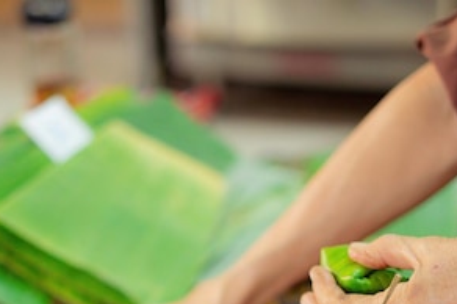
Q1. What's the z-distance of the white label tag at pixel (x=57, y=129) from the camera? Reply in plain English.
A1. Maybe 5.1 ft.

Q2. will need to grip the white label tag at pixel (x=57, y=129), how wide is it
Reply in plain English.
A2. The white label tag at pixel (x=57, y=129): about 0.2 ft.

